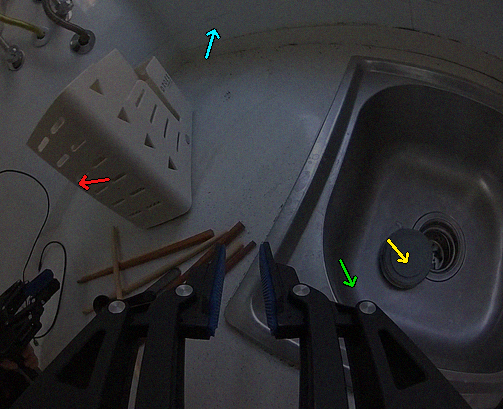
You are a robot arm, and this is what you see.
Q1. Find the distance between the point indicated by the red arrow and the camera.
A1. approximately 0.155 m

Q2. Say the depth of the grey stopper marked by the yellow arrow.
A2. approximately 0.237 m

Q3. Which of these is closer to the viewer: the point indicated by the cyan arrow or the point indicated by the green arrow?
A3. the point indicated by the green arrow

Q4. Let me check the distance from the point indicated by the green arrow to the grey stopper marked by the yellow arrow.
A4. approximately 0.083 m

